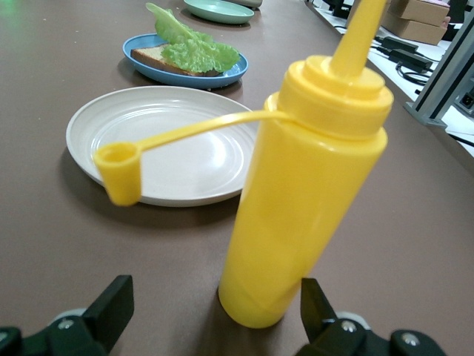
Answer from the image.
(1) Using only one horizontal arrow key, which one, left or right, walks a crosshair from the yellow squeeze bottle seen at (313, 159) onto the bread seen at (149, 55)?
Solution: left
(2) Counting pixel columns from the left edge, does the yellow squeeze bottle seen at (313, 159) come after the middle column?
Solution: yes
(3) To tap the lettuce leaf seen at (193, 51) on the edge nearest to the gripper, which edge should the gripper aim for, left or right as seen by the camera?
Solution: right
(4) Gust hitting the bread seen at (149, 55) on its centre-facing side: would it move left or right in the photo?
Solution: left
